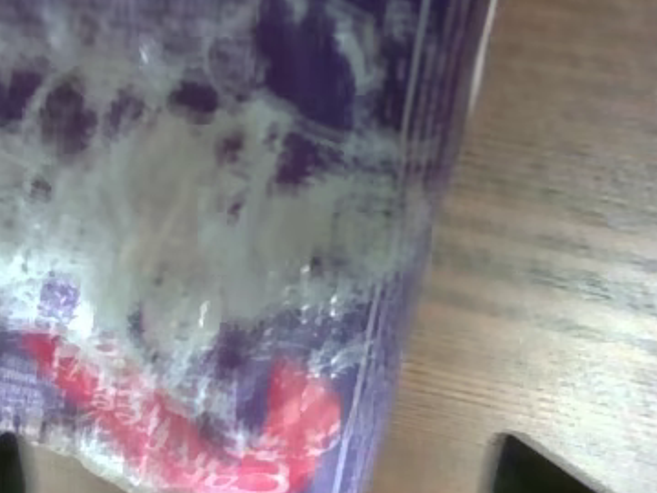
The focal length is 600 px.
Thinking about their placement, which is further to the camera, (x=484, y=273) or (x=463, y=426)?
(x=463, y=426)

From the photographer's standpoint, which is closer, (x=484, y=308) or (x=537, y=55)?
(x=537, y=55)

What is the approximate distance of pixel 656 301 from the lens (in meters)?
0.136

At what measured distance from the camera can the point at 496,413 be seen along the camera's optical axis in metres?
0.161

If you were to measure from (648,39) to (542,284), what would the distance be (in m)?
0.053

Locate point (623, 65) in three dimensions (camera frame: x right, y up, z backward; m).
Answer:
(0.051, 0.032, -0.112)

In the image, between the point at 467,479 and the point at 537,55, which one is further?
the point at 467,479

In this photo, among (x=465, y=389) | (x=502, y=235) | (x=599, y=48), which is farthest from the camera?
(x=465, y=389)

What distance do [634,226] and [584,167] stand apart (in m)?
0.017

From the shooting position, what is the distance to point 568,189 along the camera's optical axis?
12.6 centimetres

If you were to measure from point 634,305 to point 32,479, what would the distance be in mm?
214

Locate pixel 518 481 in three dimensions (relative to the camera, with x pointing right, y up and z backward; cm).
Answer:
(2.6, -3.2, -8.6)

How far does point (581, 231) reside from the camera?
130 mm

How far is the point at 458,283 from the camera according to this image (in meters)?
0.141

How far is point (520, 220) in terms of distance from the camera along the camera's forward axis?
13.1cm

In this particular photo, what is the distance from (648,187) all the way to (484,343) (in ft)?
0.164

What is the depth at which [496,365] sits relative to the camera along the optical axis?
0.152 metres

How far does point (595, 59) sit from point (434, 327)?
0.224 ft

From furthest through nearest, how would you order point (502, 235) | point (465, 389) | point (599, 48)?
point (465, 389)
point (502, 235)
point (599, 48)

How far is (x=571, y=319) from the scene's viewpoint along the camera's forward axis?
0.466 ft

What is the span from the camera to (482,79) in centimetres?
11.6

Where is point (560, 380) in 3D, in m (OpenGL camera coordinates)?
(0.056, -0.032, -0.152)
